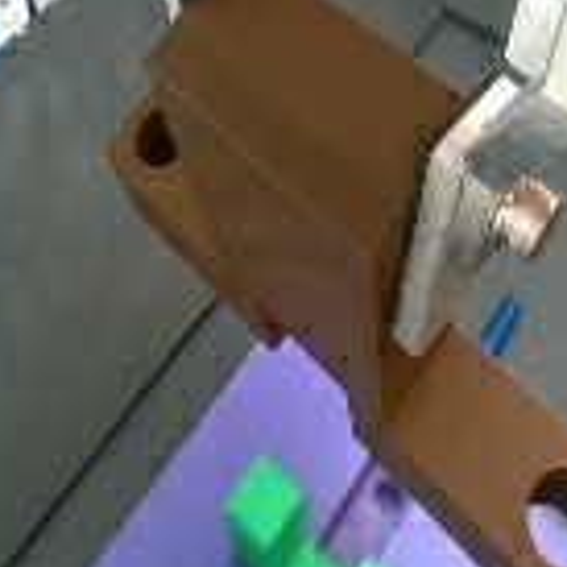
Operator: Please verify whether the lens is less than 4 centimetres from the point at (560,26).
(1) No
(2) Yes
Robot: 1
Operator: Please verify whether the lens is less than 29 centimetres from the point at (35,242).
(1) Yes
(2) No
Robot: 2
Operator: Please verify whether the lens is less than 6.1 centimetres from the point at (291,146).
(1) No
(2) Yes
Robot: 1
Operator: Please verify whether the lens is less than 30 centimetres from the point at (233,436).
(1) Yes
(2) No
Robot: 2
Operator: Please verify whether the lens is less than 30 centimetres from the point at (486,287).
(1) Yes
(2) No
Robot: 2
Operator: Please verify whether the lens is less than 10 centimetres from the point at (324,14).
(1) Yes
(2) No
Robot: 2
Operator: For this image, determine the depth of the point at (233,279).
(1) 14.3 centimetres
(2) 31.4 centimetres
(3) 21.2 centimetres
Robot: 3
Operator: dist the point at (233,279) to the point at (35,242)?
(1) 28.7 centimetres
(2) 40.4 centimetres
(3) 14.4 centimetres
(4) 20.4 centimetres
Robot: 1
